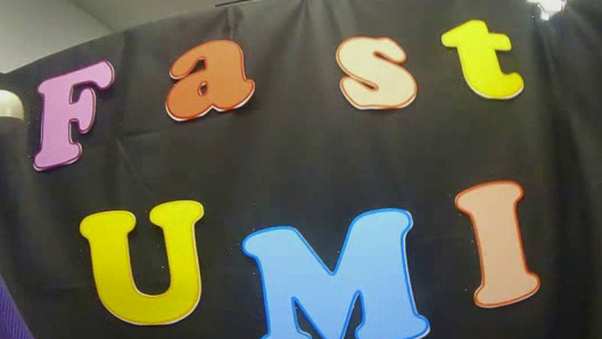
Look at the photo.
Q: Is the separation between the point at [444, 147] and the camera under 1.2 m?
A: Yes.
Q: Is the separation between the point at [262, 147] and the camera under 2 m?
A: Yes.
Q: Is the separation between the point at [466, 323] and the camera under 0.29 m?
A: No.
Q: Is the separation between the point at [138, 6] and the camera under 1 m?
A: No.
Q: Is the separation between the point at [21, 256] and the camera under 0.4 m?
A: No.
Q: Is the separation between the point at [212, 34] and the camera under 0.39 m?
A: No.
